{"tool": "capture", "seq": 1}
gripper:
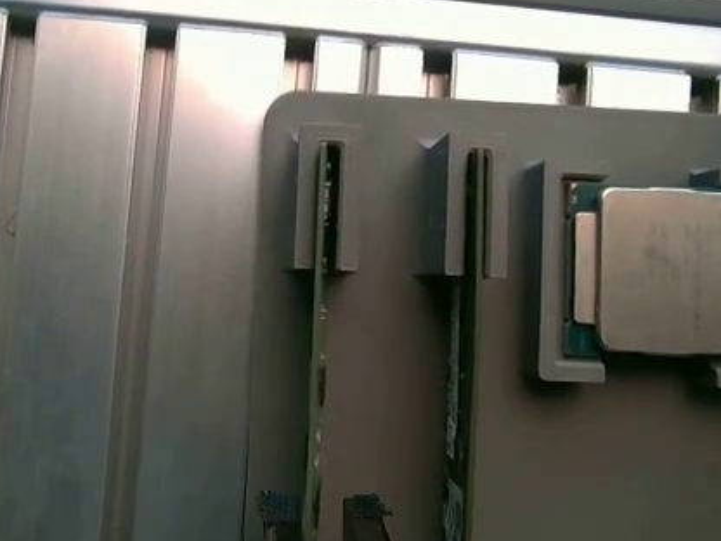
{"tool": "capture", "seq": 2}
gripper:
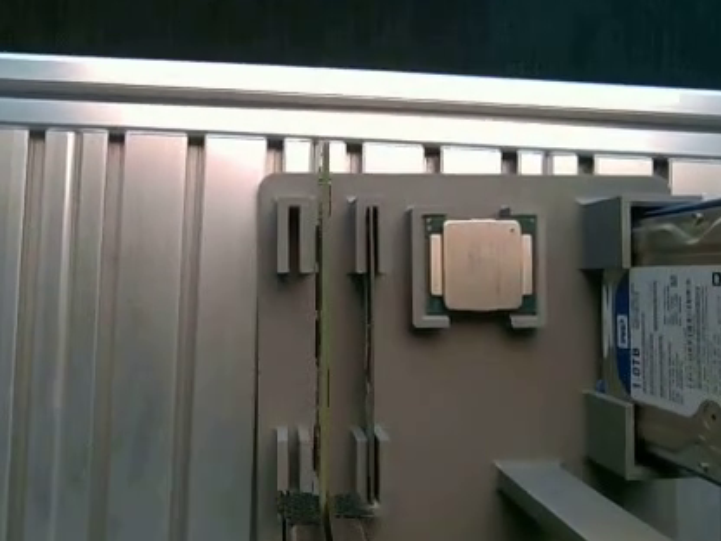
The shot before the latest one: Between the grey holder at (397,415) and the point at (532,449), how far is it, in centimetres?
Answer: Approximately 3.8 centimetres
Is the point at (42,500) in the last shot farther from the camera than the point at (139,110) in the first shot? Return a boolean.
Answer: True
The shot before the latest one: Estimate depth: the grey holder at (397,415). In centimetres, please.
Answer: Approximately 18.7 centimetres
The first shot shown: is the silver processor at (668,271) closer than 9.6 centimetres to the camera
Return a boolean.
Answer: False
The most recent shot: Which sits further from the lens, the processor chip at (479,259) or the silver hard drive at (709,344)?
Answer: The processor chip
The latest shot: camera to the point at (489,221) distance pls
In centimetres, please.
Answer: Approximately 33.1 centimetres
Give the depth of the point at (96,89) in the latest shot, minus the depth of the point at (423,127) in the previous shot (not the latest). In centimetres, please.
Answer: 13.9 centimetres
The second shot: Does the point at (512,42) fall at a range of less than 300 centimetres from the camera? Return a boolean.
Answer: True
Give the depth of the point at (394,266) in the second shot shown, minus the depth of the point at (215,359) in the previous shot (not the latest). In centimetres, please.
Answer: 14.8 centimetres
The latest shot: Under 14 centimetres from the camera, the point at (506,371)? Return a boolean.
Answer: False
